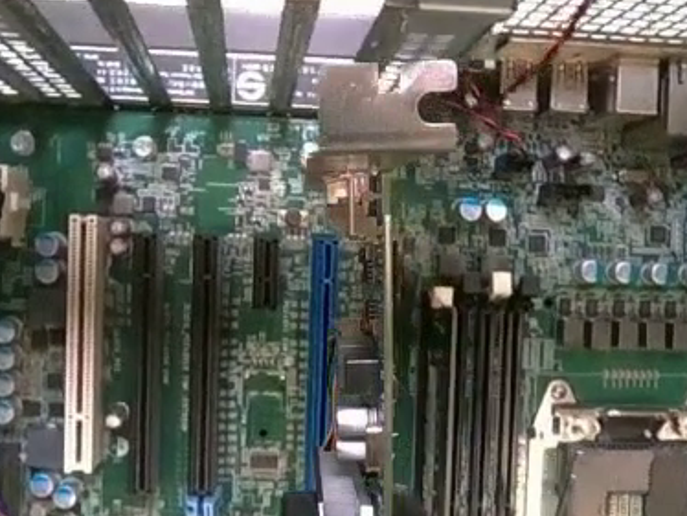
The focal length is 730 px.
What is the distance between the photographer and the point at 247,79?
0.698 ft

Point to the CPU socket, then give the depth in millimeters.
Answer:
(623, 504), 269 millimeters

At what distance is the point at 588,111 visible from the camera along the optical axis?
25.4cm

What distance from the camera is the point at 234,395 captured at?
0.251 m

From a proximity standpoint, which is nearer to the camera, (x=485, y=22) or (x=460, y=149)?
(x=485, y=22)

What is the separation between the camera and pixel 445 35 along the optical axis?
16.7cm

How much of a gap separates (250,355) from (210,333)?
1.8 cm

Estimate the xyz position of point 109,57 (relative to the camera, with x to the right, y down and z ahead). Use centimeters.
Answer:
(-6.2, -5.3, 19.1)

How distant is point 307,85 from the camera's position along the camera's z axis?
0.219m

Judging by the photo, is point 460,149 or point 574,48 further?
point 460,149

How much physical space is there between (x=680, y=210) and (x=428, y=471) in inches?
5.25

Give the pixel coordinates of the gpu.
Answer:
(364,393)

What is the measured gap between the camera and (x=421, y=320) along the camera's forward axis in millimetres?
260

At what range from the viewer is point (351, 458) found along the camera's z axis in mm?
149

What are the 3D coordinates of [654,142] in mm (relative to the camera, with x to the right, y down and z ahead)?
(108, -40, 260)

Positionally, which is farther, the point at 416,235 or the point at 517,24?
the point at 416,235

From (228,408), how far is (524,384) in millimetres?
107

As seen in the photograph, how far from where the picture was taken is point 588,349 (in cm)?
26.8

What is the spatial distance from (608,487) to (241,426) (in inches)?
5.36
